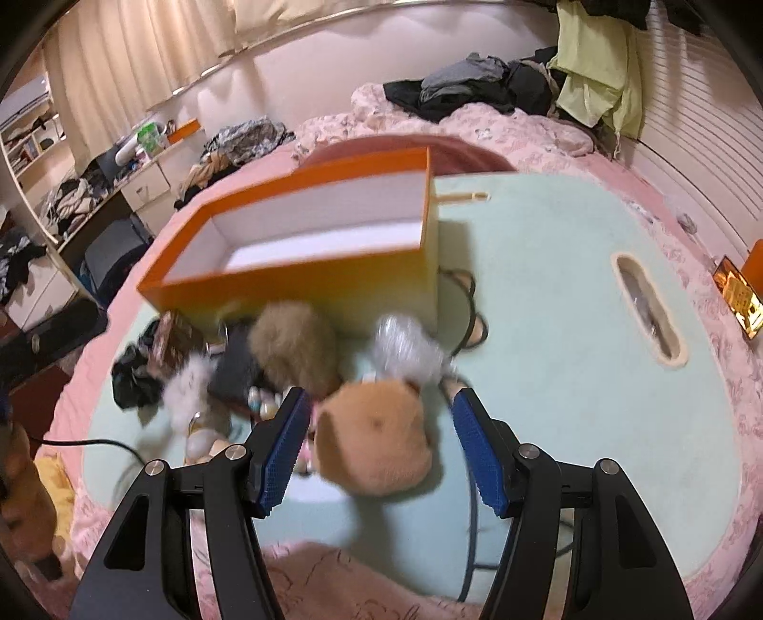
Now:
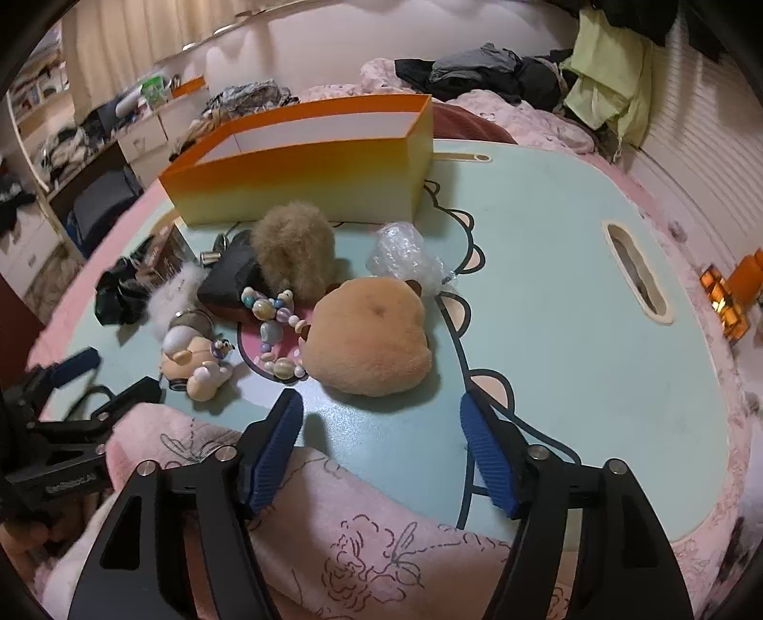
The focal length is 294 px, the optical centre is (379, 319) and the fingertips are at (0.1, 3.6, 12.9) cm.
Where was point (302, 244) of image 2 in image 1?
[297, 353]
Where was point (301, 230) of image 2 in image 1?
[294, 338]
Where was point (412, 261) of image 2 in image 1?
[410, 358]
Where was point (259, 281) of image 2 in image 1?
[263, 380]
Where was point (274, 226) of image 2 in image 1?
[269, 333]
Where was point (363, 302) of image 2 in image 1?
[362, 413]
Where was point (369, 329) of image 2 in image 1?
[368, 443]
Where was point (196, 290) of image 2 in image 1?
[206, 387]
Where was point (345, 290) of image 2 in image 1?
[344, 399]
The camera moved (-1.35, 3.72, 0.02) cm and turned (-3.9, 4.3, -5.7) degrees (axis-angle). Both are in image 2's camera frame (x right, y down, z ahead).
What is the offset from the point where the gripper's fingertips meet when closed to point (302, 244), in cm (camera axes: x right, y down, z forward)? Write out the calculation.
Same point in image 1: (297, 353)
Lens distortion: small
With the camera's turn undone = (297, 353) rotated by (3.9, -4.3, 5.7) degrees = (271, 324)
Parallax in y = 324 - 244 = 80 px
Pixels from centre = 324 - 319 = 5 px
Depth = (focal length × move down - pixels from centre × move ahead) / parallax = (294 × 3.72 - 5 × 0.02) / 80 = (1093.68 - 0.1) / 80 = 1093.58 / 80 = 13.7 cm
Right of the camera ≈ -3.7 cm
Down from the camera ≈ -3.6 cm
Offset = (right, down, depth) - fingertips = (-3.7, -3.6, 13.7) - (0.1, 3.6, 12.9) = (-3.8, -7.2, 0.8) cm
Between the fingers? no
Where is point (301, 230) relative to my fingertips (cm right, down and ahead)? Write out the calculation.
Same point in image 1: (294, 338)
Lens distortion: too large to triangulate
Depth by eye ≈ 13.6 cm
Right of the camera ≈ -3.8 cm
Down from the camera ≈ -4.4 cm
Offset = (right, down, depth) - fingertips = (-3.8, -4.4, 13.6) - (0.1, 3.6, 12.9) = (-3.9, -8.0, 0.7) cm
Between the fingers? no
